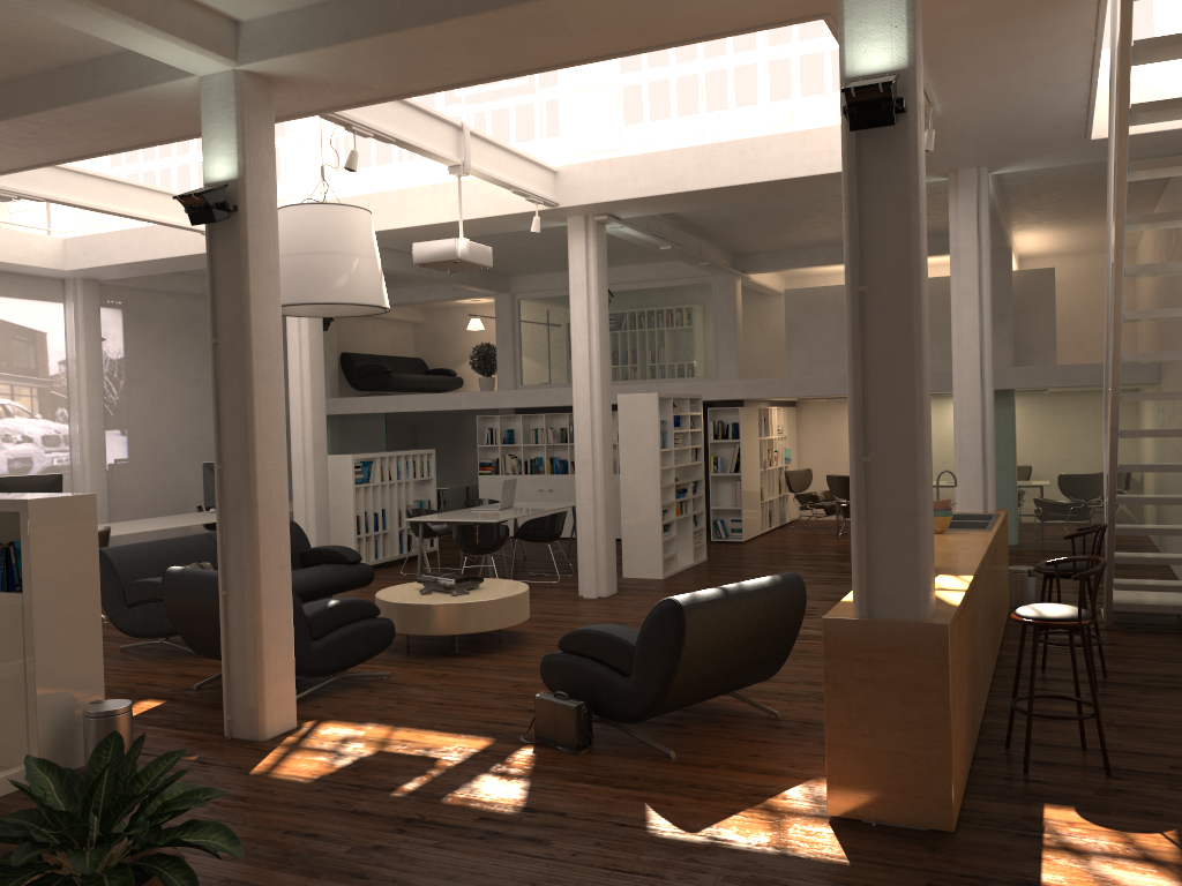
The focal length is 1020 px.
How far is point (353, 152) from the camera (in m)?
9.05
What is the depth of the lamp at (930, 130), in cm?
894.9
